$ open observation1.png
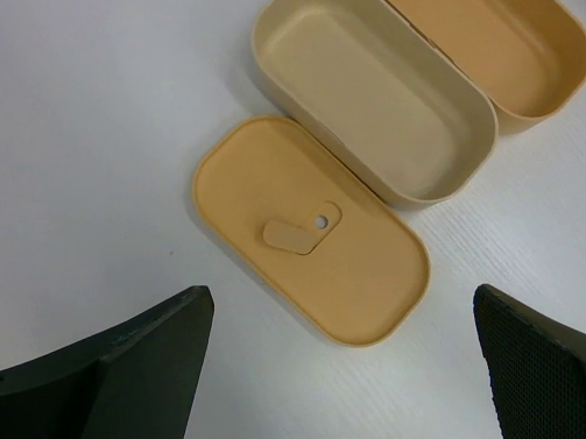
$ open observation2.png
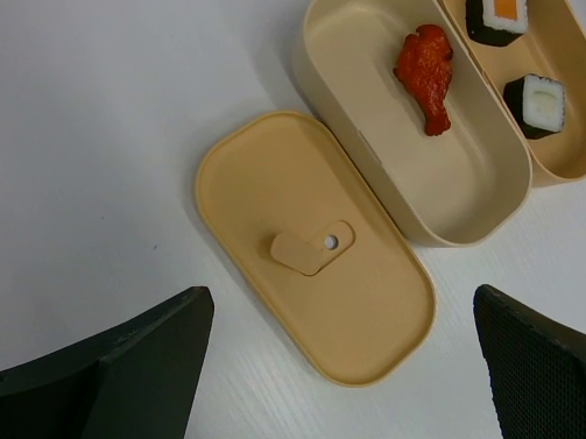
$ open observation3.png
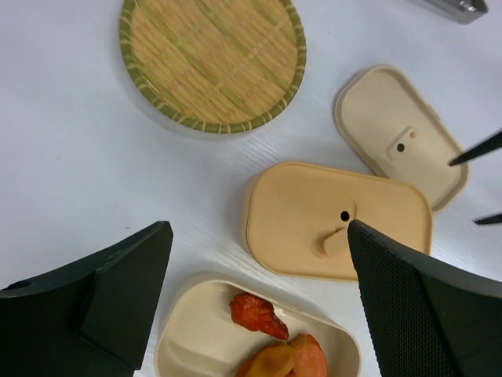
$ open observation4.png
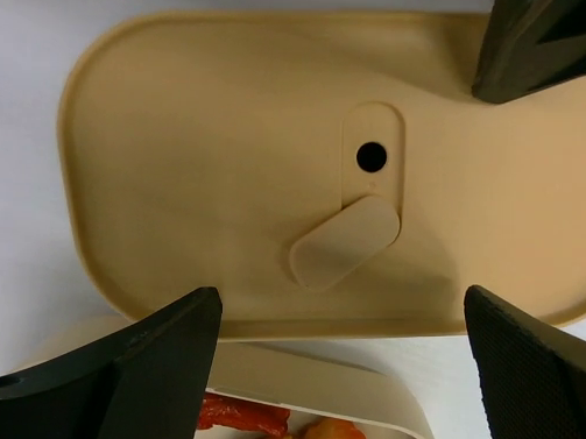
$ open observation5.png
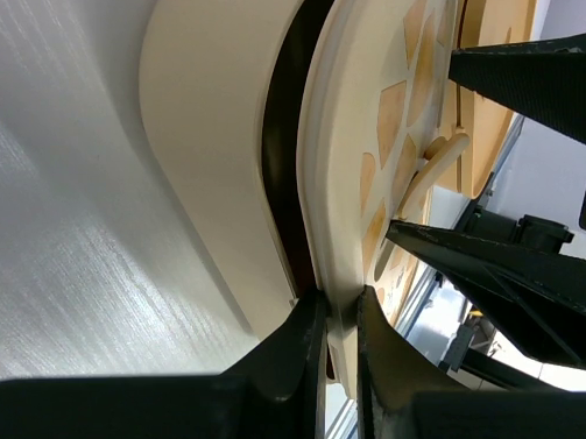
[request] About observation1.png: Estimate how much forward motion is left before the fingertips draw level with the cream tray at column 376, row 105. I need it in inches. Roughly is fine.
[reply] approximately 9 in
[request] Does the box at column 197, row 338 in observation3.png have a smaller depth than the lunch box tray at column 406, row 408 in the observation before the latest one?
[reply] nope
